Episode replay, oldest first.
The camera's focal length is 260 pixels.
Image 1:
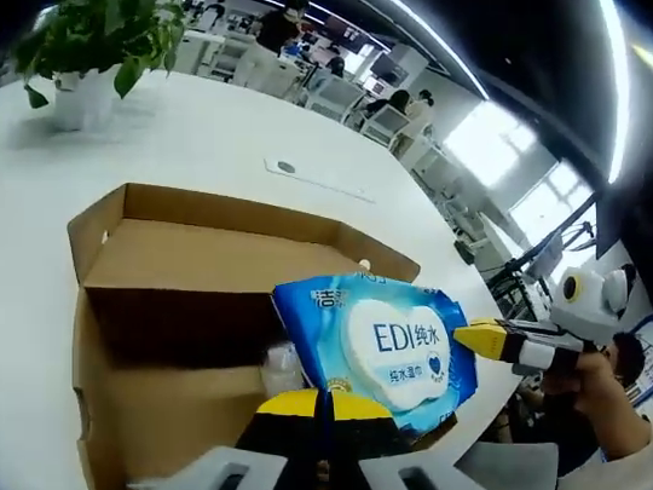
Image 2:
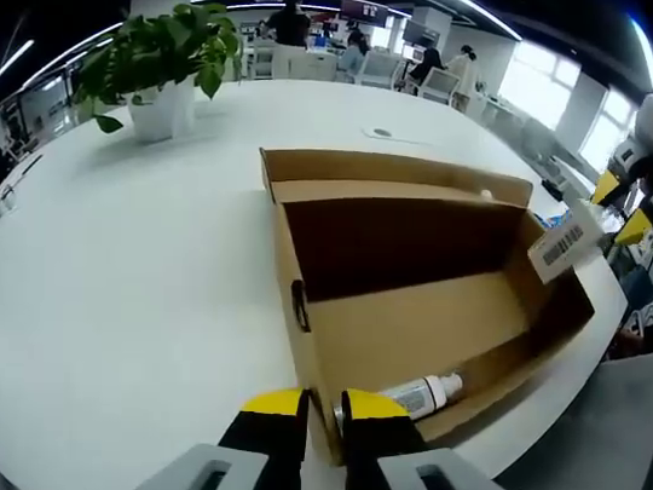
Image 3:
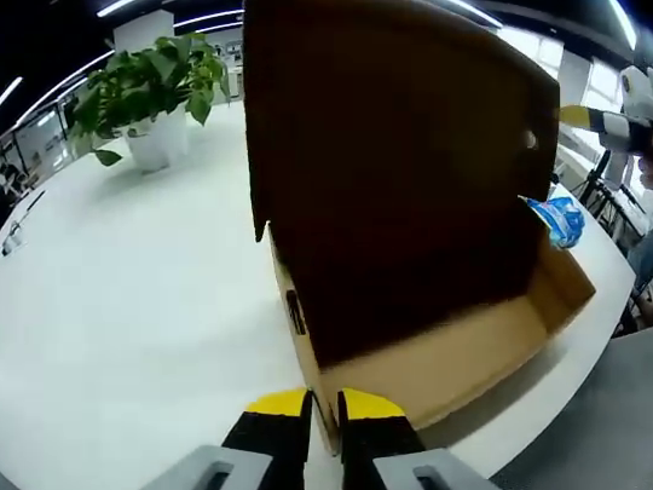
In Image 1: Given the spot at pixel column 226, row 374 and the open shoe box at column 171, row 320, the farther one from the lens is the spot at pixel column 226, row 374.
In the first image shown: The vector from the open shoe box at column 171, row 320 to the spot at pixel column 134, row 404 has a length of 86 mm.
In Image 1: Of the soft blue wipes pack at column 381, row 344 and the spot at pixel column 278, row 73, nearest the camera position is the soft blue wipes pack at column 381, row 344.
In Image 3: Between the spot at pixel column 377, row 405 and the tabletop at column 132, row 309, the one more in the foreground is the spot at pixel column 377, row 405.
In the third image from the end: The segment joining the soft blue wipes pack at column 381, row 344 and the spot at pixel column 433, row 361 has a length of 55 mm.
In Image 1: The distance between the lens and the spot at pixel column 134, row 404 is 129 mm.
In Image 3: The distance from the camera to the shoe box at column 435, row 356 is 186 mm.
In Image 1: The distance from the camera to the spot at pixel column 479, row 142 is 4120 mm.
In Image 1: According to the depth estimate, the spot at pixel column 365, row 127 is 2737 mm from the camera.
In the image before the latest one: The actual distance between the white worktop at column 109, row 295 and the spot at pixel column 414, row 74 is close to 3421 mm.
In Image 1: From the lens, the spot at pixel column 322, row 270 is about 264 mm away.
